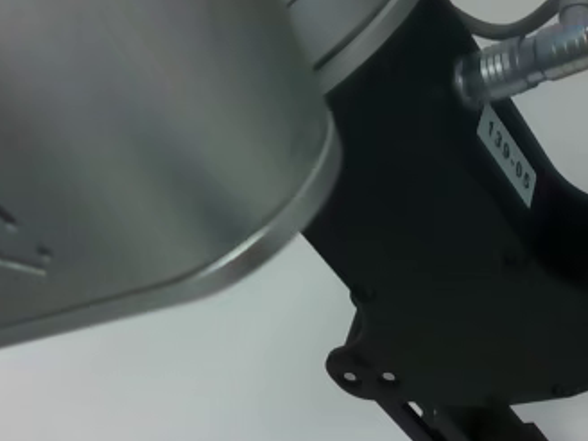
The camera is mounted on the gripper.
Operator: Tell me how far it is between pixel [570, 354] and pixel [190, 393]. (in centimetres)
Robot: 21.0cm.
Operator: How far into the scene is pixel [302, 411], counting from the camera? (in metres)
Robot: 0.353m.
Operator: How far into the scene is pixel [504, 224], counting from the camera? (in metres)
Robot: 0.170m.
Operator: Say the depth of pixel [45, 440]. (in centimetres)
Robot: 40.2cm.
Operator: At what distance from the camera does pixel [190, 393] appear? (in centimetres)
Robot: 38.3cm.
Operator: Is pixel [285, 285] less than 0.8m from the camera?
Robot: Yes.
